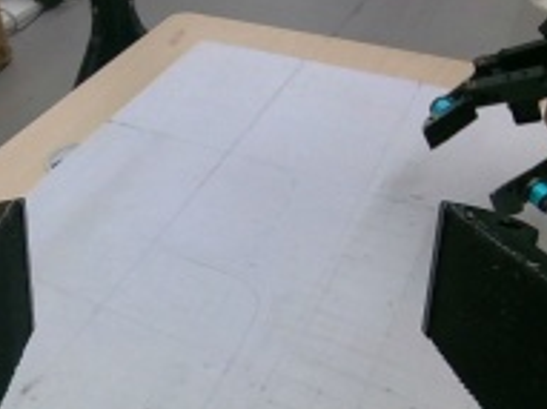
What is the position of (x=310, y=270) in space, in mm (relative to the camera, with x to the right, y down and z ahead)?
(25, 48, 458)

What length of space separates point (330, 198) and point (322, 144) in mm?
78

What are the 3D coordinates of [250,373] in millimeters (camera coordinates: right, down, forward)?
(-15, 104, 385)

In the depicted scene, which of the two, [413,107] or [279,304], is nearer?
[279,304]

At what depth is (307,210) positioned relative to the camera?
20.01 inches

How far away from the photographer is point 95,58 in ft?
4.989

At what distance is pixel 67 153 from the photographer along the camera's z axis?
0.577 meters

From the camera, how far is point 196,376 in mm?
380

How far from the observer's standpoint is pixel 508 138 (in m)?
0.602

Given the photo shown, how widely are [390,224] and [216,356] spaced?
0.185 m

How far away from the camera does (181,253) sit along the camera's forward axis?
462 millimetres

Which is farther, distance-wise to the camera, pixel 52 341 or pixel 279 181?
pixel 279 181

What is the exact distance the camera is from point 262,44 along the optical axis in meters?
0.770

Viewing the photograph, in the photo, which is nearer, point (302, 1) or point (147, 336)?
point (147, 336)

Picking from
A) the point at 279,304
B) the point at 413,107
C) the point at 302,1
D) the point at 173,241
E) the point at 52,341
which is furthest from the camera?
the point at 302,1

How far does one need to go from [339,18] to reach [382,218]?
1995 millimetres

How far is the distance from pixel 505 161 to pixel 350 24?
73.21 inches

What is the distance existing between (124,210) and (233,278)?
0.374ft

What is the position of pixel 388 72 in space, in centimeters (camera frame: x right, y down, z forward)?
(12.3, -14.6, 72.0)

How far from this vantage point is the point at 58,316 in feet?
1.334

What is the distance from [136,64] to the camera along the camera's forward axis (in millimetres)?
709

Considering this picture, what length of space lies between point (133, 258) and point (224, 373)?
12.0 centimetres

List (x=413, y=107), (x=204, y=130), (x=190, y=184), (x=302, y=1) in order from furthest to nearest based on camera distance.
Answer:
(x=302, y=1) > (x=413, y=107) > (x=204, y=130) > (x=190, y=184)
